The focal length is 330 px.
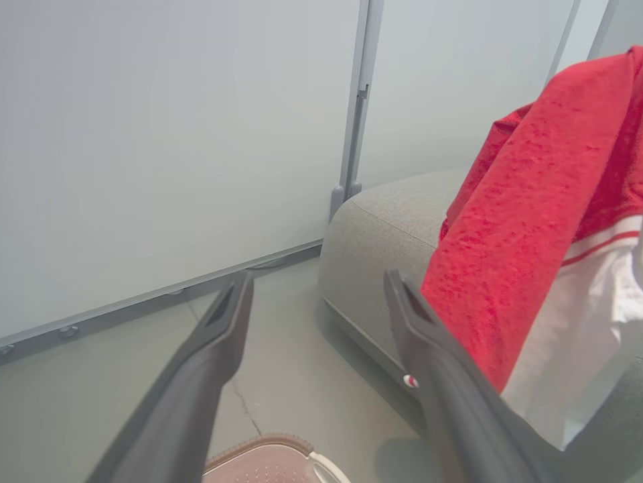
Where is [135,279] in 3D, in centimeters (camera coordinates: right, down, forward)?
(-38.9, 8.0, 69.1)

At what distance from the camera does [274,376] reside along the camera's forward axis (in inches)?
25.73

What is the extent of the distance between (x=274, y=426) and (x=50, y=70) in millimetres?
649

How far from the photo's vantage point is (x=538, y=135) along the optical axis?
0.611 ft

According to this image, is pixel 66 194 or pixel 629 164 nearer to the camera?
pixel 629 164

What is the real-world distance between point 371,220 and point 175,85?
41.2 cm

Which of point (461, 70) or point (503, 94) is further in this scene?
point (503, 94)

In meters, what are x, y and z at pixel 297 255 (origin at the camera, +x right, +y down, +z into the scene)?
(-0.072, 0.043, 1.018)

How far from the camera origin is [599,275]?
6.74 inches

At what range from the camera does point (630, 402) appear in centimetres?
32.2

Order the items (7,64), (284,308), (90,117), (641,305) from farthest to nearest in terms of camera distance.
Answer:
(284,308) > (90,117) > (7,64) > (641,305)

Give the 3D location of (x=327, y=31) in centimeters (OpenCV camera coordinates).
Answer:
(1.4, -45.3, 69.4)

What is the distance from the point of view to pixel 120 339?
27.37 inches

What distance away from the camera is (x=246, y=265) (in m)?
0.867

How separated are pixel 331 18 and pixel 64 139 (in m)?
0.559

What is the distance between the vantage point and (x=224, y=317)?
8.3 centimetres

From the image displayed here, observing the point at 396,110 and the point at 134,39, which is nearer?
the point at 134,39

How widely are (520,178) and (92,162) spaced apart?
61.4 centimetres

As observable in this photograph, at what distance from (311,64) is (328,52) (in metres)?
0.052

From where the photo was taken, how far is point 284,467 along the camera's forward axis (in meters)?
0.421

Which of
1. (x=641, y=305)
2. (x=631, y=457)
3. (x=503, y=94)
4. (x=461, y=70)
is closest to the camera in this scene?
(x=641, y=305)

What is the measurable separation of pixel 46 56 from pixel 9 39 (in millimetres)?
43

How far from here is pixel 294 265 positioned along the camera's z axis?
976 millimetres
